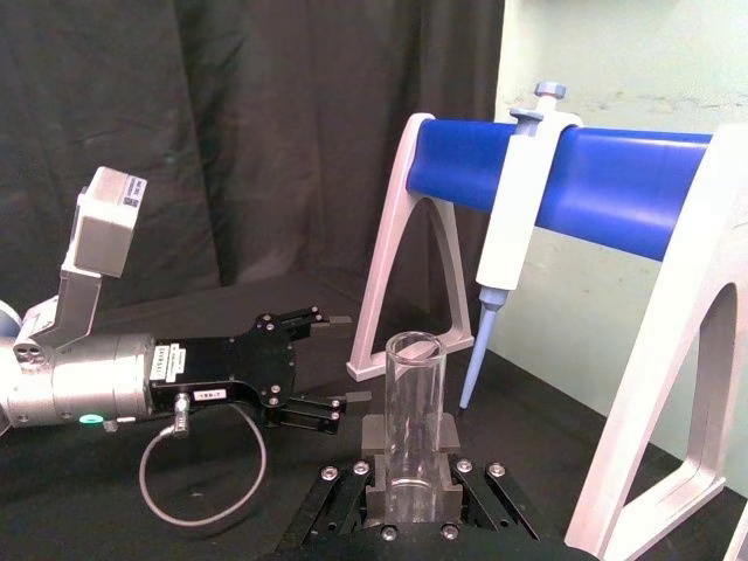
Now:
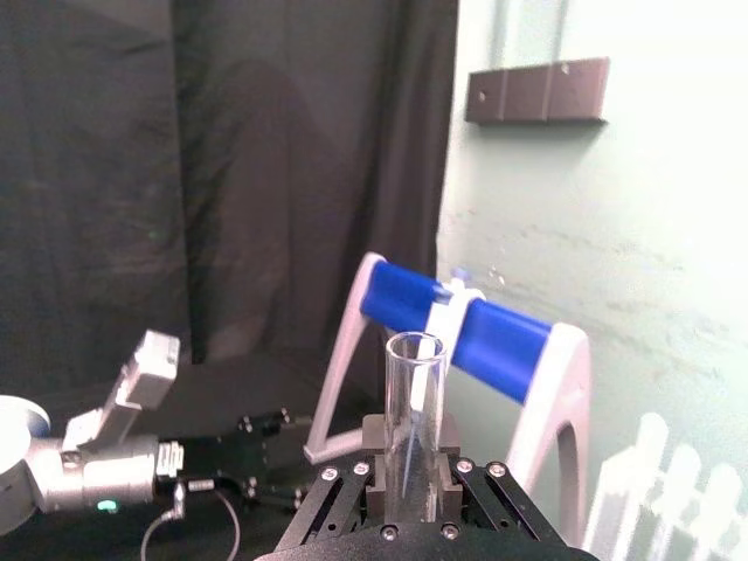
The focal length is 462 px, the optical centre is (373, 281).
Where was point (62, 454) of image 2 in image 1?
[16, 350]
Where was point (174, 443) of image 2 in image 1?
[175, 345]
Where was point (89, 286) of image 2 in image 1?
hidden
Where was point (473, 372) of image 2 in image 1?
[570, 230]
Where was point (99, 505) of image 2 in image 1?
[82, 419]
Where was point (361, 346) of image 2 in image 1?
[408, 264]
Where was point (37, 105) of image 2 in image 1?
out of view
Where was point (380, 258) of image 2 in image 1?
[427, 117]
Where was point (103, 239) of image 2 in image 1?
[102, 139]
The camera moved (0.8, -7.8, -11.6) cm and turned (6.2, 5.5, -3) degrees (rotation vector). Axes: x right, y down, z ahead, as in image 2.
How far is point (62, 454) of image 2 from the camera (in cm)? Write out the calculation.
In image 1: (16, 350)
Lens distortion: small
Corrected for the turn = (16, 350) rotated by (-6.2, -5.5, 3) degrees = (-75, 388)
Shift in x = -75 - 62 = -137 px
Pixels from centre = -75 - 373 = -448 px
Depth = (focal length * move right - pixels from centre * move ahead) / shift = (462 * 0.8 - (-448) * (-11.6)) / (-137) = (369.6 - 5196.8) / (-137) = -4827.2 / (-137) = 35.2 cm
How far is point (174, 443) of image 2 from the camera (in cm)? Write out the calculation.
In image 1: (175, 345)
Lens distortion: small
Corrected for the turn = (175, 345) rotated by (-6.2, -5.5, 3) degrees = (111, 389)
Shift in x = 111 - 174 = -63 px
Pixels from centre = 111 - 373 = -262 px
Depth = (focal length * move right - pixels from centre * move ahead) / shift = (462 * 0.8 - (-262) * (-11.6)) / (-63) = (369.6 - 3039.2) / (-63) = -2669.6 / (-63) = 42.4 cm
